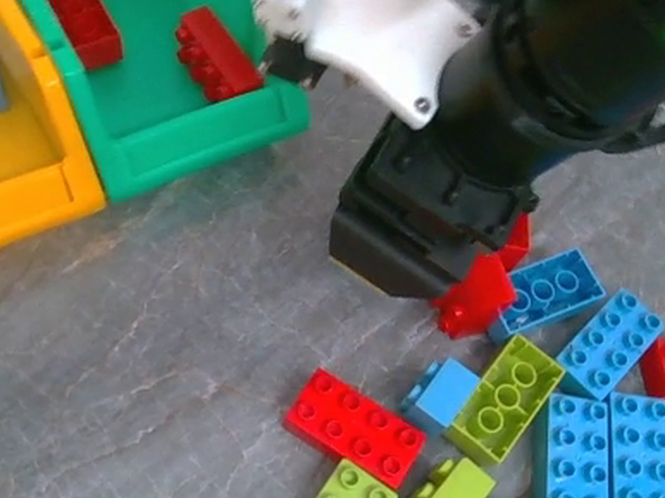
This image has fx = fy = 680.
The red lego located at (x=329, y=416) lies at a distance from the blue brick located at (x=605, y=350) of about 155 millimeters.
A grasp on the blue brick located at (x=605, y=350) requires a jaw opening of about 31 millimeters.
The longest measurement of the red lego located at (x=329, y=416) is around 62 millimeters.
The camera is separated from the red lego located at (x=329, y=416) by 331 millimeters.
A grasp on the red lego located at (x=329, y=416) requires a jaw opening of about 33 millimeters.
